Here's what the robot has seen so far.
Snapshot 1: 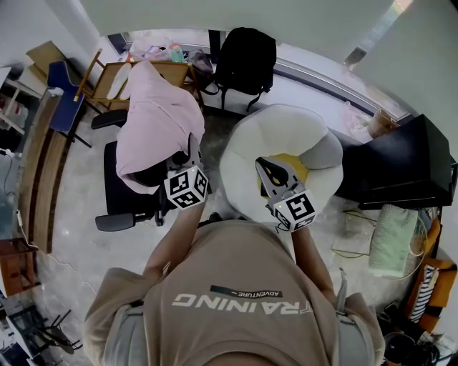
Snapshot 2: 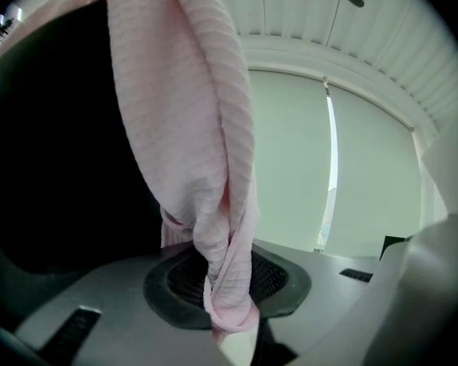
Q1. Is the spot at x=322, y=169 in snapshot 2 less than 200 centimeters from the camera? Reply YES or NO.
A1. YES

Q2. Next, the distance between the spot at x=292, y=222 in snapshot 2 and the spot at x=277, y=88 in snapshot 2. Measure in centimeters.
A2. The distance of the spot at x=292, y=222 in snapshot 2 from the spot at x=277, y=88 in snapshot 2 is about 126.1 centimeters.

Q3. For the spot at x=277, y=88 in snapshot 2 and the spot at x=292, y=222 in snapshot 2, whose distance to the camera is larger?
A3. Checking the spot at x=277, y=88 in snapshot 2 against the spot at x=292, y=222 in snapshot 2, the farther from the camera turns out to be the spot at x=277, y=88 in snapshot 2.

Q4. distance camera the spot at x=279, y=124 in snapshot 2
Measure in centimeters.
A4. The depth at the spot at x=279, y=124 in snapshot 2 is 93.5 centimeters.

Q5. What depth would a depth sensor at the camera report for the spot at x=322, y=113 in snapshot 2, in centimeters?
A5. The camera is separated from the spot at x=322, y=113 in snapshot 2 by 87.8 centimeters.

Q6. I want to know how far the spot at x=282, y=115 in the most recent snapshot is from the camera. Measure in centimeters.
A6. From the look of it, the spot at x=282, y=115 in the most recent snapshot is 94.2 centimeters from the camera.

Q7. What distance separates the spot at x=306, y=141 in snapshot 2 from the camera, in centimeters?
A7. Measured from the camera, the spot at x=306, y=141 in snapshot 2 is 88.1 centimeters away.

